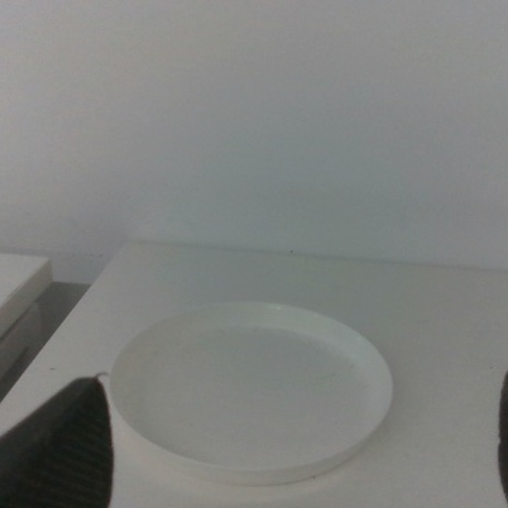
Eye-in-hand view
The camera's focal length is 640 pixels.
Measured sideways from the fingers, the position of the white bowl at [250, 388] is 1.1 inches left.
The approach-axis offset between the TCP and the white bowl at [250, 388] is 10.6 inches.
